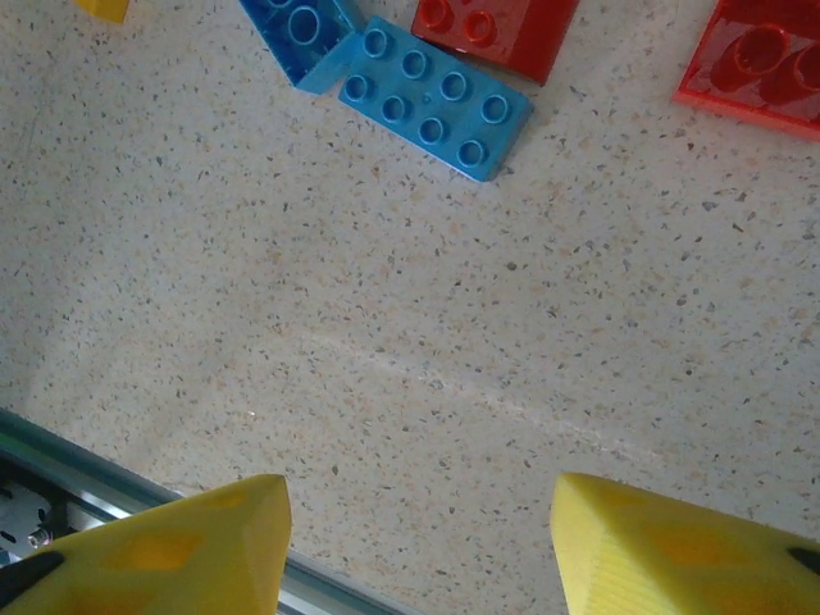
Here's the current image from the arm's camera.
Input: How far must the jaws travel forward to reach the level of the metal rail @ (77,481)? [meters] Digits only.
Output: 0.178
Input: How far is the metal rail @ (77,481) displaced sideways from the gripper fingers? [meters] Digits only. Use signs: + is right.
Output: -0.226
